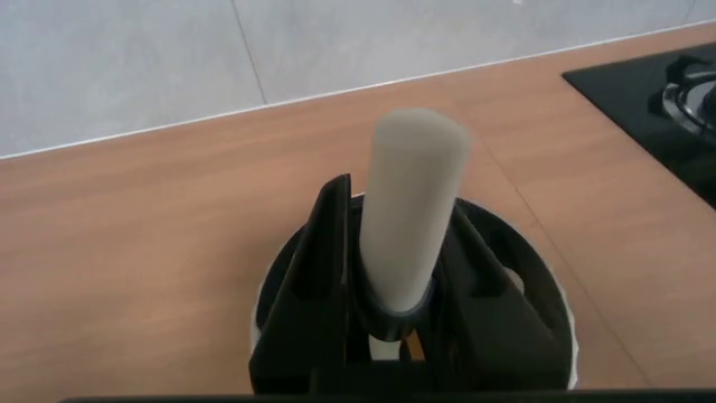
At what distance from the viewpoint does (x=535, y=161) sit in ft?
1.644

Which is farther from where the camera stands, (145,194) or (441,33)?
(441,33)

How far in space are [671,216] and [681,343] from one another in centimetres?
16.5

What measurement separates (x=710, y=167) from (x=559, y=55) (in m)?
0.336

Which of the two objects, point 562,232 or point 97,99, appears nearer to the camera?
point 562,232

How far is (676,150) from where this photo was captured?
49.4cm

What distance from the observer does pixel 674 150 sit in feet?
1.621

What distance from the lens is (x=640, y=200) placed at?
1.453 ft

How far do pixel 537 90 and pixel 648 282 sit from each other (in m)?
0.374

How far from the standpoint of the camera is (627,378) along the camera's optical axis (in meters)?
0.314

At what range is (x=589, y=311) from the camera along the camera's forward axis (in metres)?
0.356

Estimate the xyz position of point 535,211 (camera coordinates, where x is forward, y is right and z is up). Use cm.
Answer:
(44.4, 21.9, -0.6)

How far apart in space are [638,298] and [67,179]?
2.472 ft

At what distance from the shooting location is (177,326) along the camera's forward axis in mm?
373

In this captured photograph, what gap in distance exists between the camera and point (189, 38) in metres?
0.562

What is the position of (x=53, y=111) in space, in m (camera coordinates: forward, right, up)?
(0.608, -0.510, 0.160)

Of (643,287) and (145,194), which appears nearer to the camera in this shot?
(643,287)

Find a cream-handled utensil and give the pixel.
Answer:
(413,191)
